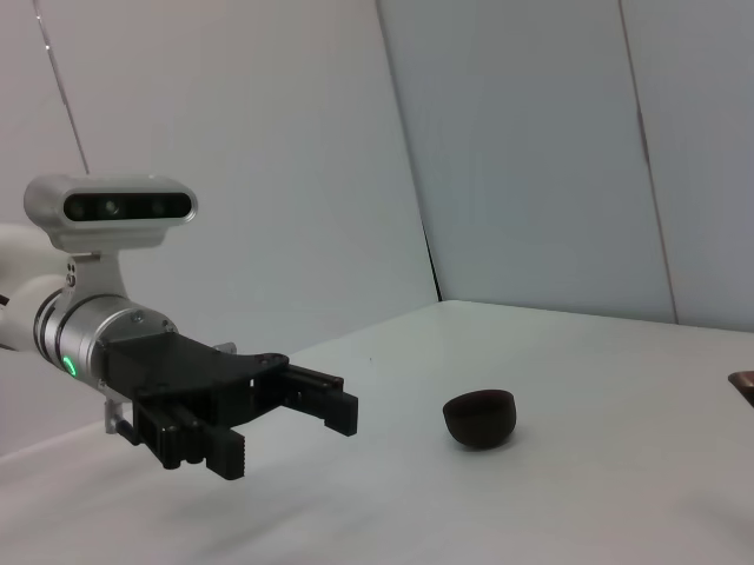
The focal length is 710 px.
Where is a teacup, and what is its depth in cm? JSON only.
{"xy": [482, 417], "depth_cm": 48.5}
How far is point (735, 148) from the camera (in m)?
0.577
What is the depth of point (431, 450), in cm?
51.9
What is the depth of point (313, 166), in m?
0.918
